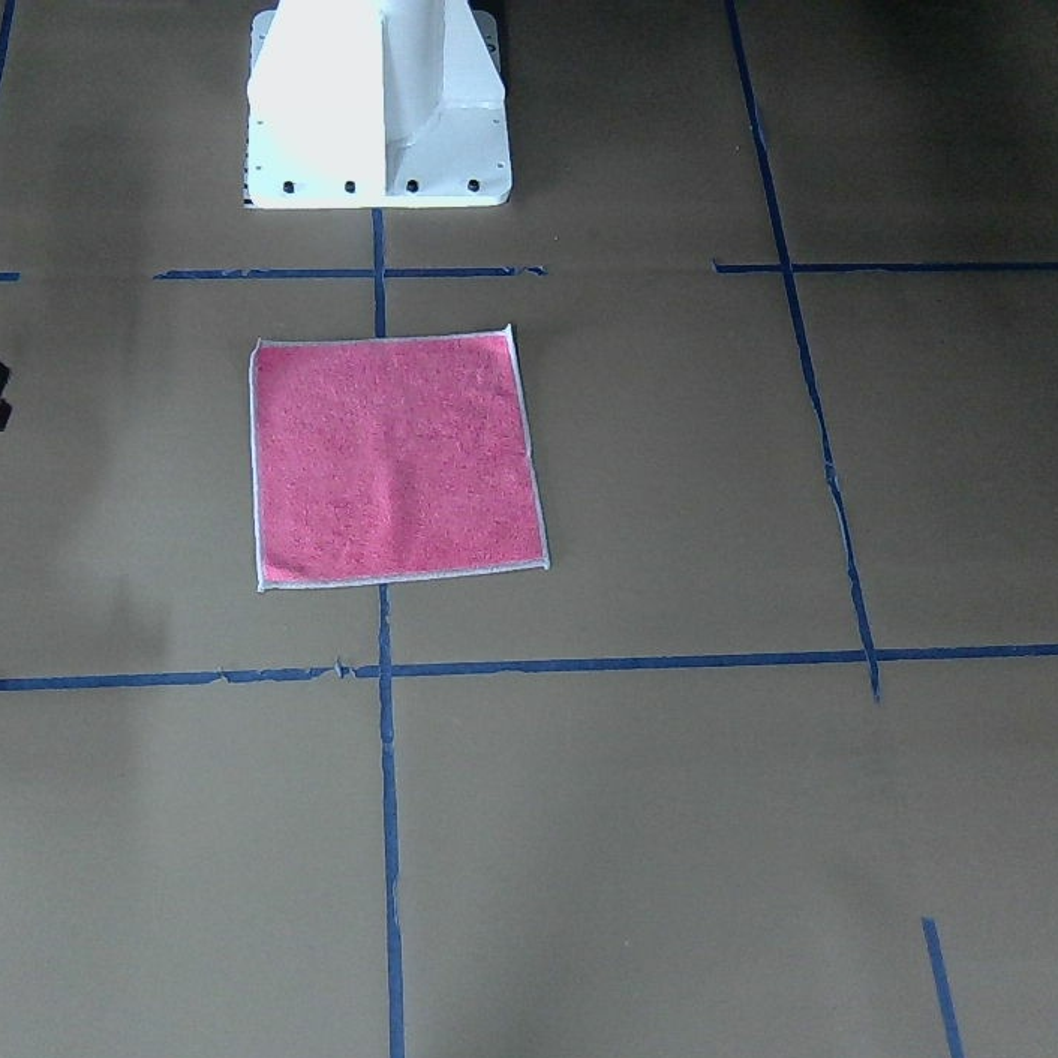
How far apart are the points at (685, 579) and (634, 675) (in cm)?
10.0
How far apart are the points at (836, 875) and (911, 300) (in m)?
0.565
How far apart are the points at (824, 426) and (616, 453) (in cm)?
19.9
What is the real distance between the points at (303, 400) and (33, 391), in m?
0.239
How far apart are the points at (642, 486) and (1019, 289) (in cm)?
45.1
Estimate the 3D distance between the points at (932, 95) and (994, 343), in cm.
32.1
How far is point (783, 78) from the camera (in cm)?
112.6
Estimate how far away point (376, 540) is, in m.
0.878
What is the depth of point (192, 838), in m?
0.776
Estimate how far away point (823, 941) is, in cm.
76.3
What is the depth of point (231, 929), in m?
0.753
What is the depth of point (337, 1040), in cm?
72.5
